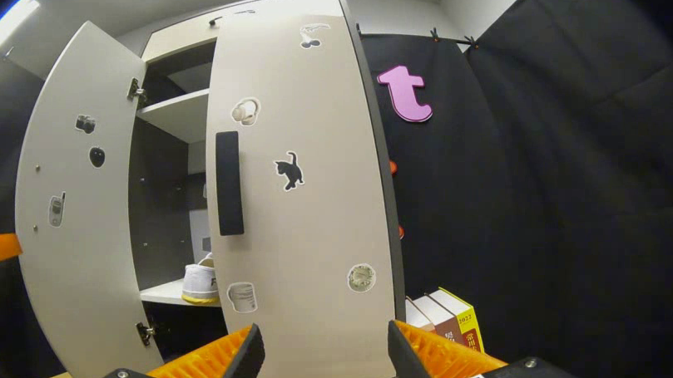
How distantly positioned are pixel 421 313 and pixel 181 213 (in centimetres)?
66.6

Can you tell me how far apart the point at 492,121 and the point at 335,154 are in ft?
2.77

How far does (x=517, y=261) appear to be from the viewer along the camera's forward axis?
0.79 m

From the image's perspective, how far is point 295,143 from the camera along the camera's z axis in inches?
16.49

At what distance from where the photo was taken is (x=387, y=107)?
939 millimetres

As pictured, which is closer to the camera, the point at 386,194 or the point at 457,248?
the point at 386,194

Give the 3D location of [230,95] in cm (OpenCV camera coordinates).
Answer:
(-19.2, -19.9, 43.4)

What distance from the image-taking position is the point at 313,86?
44.3 centimetres

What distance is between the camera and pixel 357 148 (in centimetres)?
42.2

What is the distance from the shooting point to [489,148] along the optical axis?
89.3cm

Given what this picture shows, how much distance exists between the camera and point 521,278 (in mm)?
771

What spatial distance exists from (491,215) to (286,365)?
0.84 m

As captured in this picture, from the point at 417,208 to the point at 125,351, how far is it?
36.22 inches

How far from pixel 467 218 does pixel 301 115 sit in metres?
0.71

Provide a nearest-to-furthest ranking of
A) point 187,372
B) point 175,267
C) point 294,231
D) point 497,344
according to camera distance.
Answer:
1. point 187,372
2. point 294,231
3. point 175,267
4. point 497,344

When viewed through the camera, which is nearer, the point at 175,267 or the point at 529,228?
the point at 175,267

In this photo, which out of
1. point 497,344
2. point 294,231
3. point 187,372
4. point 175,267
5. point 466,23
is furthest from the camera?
point 466,23

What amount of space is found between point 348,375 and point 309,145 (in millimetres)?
454

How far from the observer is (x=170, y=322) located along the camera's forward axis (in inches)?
18.30

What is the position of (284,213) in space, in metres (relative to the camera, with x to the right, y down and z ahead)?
(-0.079, 0.041, 0.396)

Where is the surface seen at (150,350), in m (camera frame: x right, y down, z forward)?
(-0.384, 0.380, 0.351)

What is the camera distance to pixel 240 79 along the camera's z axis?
0.44m
